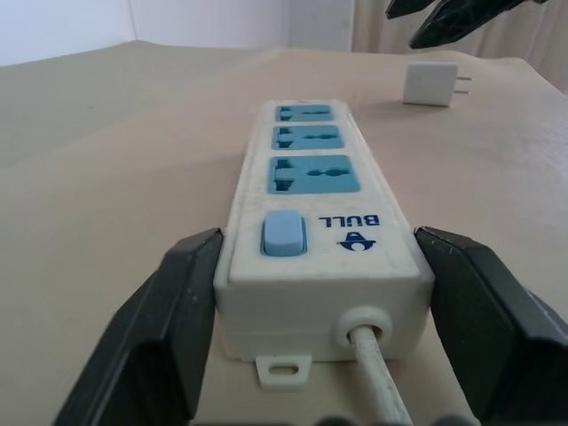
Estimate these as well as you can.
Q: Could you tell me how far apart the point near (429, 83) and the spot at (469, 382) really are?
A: 0.314 meters
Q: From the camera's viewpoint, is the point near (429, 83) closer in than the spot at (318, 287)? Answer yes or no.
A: No
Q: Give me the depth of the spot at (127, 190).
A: 0.204 meters
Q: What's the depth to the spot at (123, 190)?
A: 0.204 meters
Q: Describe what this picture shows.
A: A white power strip with blue sockets sits between two black gripper fingers on a beige surface, with a small white plug adapter and part of another black gripper farther back.
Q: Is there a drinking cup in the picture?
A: No, there is no drinking cup in view.
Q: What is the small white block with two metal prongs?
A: A plug-in power adapter
